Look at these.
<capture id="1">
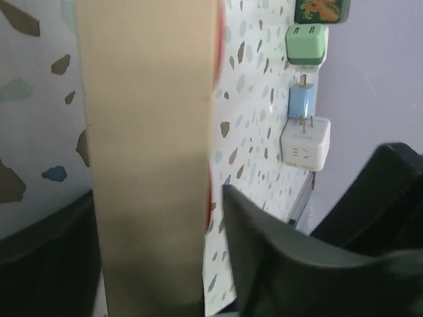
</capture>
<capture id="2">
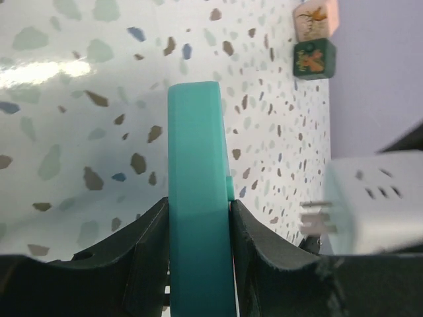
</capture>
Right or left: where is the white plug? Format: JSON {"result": "right"}
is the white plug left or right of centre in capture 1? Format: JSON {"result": "right"}
